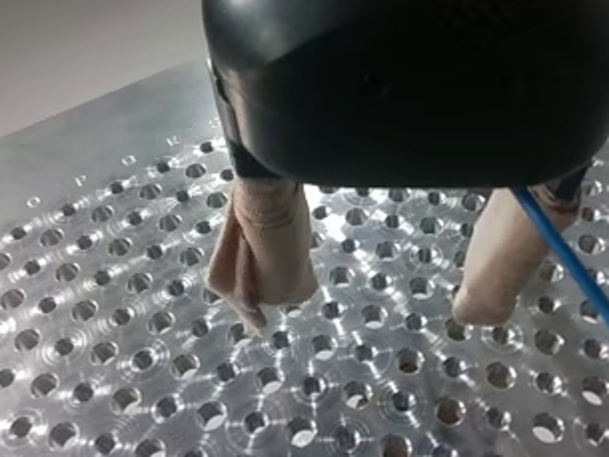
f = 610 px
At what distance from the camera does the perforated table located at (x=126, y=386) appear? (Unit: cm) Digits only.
19.7
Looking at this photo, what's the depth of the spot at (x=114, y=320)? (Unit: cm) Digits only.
21.4
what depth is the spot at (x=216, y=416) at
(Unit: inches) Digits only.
7.4
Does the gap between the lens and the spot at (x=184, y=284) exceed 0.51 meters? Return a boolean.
False
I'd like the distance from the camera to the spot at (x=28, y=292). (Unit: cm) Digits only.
22.7
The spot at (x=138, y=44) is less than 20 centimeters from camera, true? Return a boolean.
False
